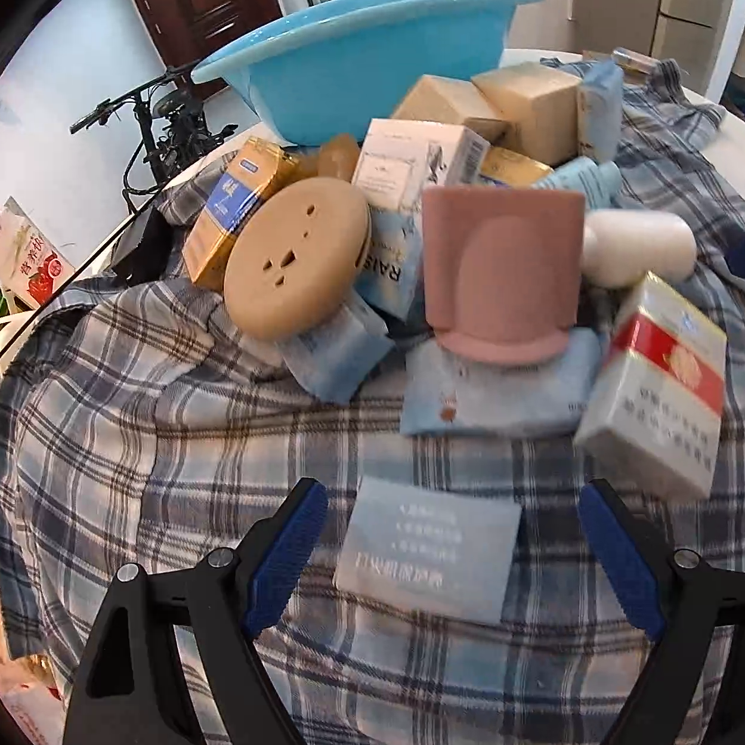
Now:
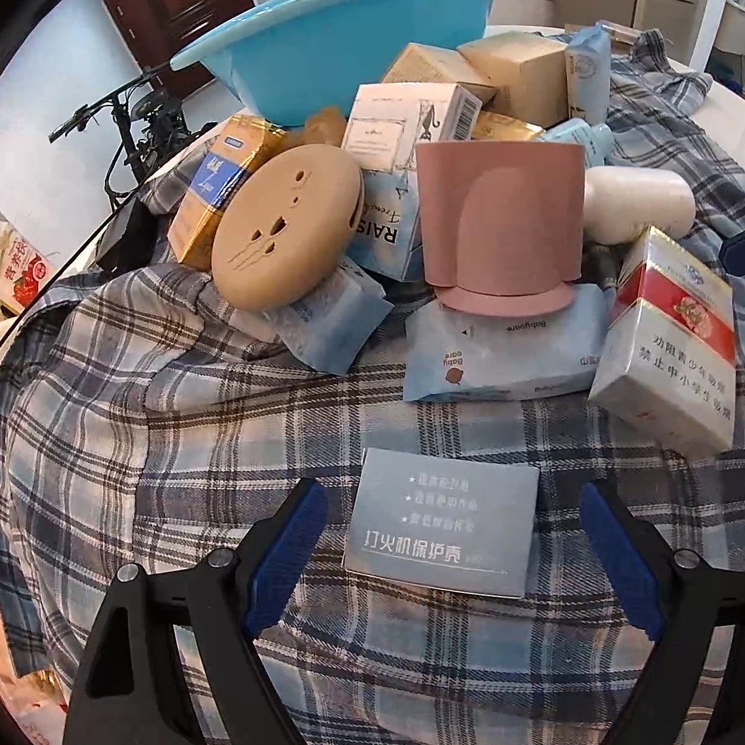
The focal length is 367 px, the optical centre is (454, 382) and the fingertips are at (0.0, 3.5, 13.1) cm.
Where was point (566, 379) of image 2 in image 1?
[554, 423]
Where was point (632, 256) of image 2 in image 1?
[628, 302]
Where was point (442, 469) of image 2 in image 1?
[431, 501]
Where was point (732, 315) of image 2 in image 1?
[724, 361]
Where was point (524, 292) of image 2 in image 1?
[519, 338]
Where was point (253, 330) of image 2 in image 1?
[261, 353]
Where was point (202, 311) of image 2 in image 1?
[213, 331]
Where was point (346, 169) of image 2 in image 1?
[354, 206]
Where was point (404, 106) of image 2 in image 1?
[413, 145]
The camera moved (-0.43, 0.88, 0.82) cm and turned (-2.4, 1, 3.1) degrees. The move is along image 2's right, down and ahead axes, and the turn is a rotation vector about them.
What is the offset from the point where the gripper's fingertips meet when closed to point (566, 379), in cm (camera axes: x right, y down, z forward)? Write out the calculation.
In image 1: (554, 423)
Lens distortion: small
Without the rotation = (554, 423) rotated by (2.4, -1, -3.1) degrees = (548, 402)
Shift in y = 402 - 379 = 23 px
Pixels from centre = 402 - 382 = 20 px
Depth = (focal length * move down - pixels from centre * move ahead) / shift = (367 * 0.88 - 20 * 0.82) / 23 = (322.96 - 16.4) / 23 = 306.56 / 23 = 13.3 cm
Right of the camera = (x - centre x) * depth / focal length = (566 - 454) * 13.3 / 367 = 4.1 cm
Down from the camera = (y - centre y) * depth / focal length = (379 - 382) * 13.3 / 367 = -0.1 cm
From the fingertips = (right, down, depth) - fingertips = (4.1, -0.1, 13.3) - (0.0, 3.5, 13.1) = (4.1, -3.6, 0.2) cm
Would the fingertips close on that exact spot? no
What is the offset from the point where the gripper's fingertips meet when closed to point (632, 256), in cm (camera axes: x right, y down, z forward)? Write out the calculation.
In image 1: (628, 302)
Lens distortion: too large to triangulate
Estimated depth ~ 14.0 cm
Right of the camera ~ 7.8 cm
Down from the camera ~ -5.5 cm
From the fingertips = (right, down, depth) - fingertips = (7.8, -5.5, 14.0) - (0.0, 3.5, 13.1) = (7.8, -9.0, 0.9) cm
Would the fingertips close on that exact spot? no
